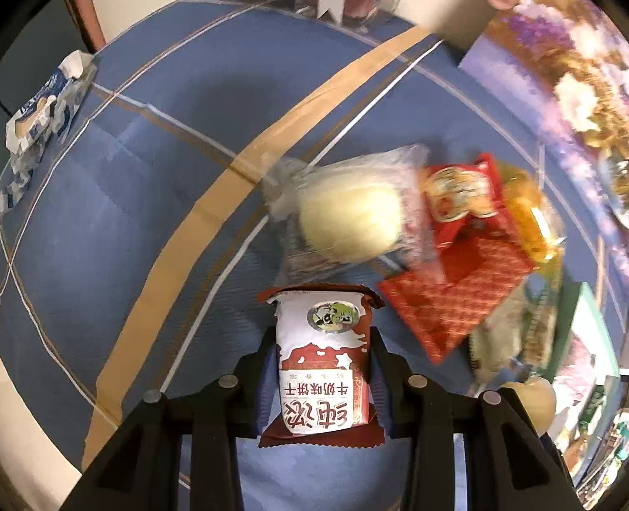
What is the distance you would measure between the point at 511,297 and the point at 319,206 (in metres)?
0.15

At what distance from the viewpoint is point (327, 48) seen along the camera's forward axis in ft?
0.66

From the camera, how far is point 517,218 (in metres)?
0.15

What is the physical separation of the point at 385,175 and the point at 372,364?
8.8cm

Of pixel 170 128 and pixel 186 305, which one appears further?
pixel 170 128

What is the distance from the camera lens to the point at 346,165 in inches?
4.74

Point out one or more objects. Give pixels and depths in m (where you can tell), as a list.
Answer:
- small red snack bag (458,199): 0.125 m
- crumpled blue-and-white wrapper (42,115)
- long red patterned packet (454,303): 0.131 m
- clear bag (354,215)
- red-and-white biscuit packet (323,357): 0.096 m
- blue tablecloth (113,215): 0.139 m

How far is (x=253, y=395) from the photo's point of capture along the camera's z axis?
0.07 meters

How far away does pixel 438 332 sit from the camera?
0.408 feet

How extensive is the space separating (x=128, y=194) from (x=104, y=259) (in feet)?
0.16

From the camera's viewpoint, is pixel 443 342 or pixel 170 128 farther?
pixel 170 128

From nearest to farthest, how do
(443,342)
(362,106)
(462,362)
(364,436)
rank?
1. (364,436)
2. (443,342)
3. (462,362)
4. (362,106)

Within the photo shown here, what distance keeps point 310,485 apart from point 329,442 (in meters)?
0.07

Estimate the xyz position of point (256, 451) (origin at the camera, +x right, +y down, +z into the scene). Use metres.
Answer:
(-0.036, 0.117, 0.117)

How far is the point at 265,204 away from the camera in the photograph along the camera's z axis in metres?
0.15

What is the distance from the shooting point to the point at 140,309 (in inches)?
5.06

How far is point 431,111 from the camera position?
194mm

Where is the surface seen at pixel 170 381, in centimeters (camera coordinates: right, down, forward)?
(-8.7, 7.4, 12.1)
